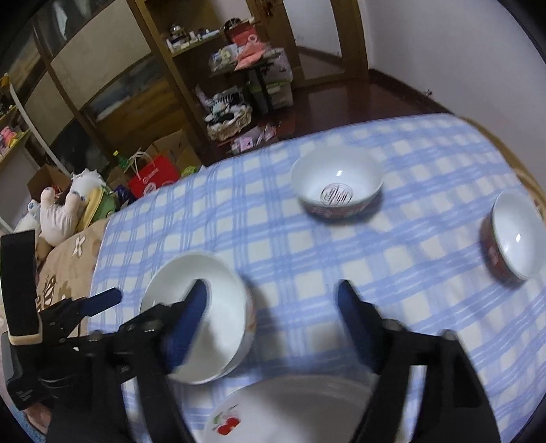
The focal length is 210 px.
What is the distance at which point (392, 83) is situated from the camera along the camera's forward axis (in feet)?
4.387

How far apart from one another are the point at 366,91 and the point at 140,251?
1902 millimetres

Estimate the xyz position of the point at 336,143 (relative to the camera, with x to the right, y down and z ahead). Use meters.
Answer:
(0.106, -0.132, 0.332)

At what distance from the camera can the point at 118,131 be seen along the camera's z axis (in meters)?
1.073

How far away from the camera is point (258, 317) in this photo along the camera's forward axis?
0.699 ft

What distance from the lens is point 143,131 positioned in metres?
1.134

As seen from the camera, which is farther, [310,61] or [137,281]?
[310,61]

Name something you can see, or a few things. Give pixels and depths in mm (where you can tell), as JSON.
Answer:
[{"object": "cherry-print plate", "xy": [290, 412]}, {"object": "white bowl", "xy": [218, 308], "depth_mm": 231}]

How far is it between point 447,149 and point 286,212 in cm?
30.2

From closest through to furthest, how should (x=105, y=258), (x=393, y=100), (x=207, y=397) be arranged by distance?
(x=207, y=397)
(x=105, y=258)
(x=393, y=100)

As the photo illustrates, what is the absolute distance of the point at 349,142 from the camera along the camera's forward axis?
0.324 meters

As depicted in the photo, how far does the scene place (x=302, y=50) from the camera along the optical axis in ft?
5.059

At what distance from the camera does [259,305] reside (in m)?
0.220

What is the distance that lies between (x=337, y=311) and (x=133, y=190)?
980mm

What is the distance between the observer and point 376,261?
206 millimetres

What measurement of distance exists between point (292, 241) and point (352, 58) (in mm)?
2034

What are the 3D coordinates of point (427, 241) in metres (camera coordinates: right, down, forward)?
(0.178, 0.022, 0.199)
